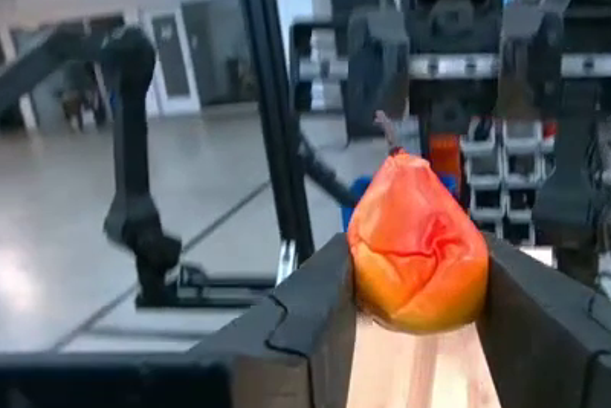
The image puts the red-and-orange pear-shaped fruit at (417, 257) at a depth of 9 cm.
The span of the red-and-orange pear-shaped fruit at (417, 257) along its longest direction is 4 cm.
